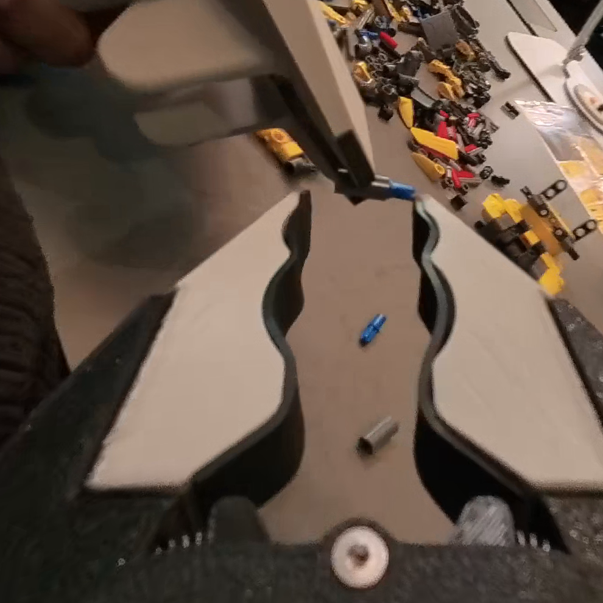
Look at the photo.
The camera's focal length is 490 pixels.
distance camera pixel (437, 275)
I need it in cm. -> 10.1
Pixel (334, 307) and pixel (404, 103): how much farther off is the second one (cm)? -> 9.1
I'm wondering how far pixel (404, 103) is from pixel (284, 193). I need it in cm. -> 13.4
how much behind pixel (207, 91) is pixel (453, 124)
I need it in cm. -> 16.3
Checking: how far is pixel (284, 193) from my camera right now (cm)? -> 22.8
